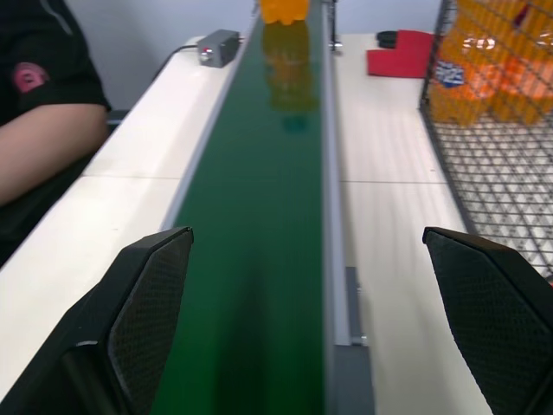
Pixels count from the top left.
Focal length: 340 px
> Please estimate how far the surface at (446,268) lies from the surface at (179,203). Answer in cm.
About 14.3 cm.
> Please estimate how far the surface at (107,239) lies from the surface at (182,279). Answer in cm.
About 22.5 cm.
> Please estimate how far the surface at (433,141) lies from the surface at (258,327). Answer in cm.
About 28.7 cm.
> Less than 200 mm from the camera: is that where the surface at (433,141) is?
No.
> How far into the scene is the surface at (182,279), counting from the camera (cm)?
About 9.2 cm.
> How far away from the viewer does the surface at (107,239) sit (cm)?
About 28.5 cm.
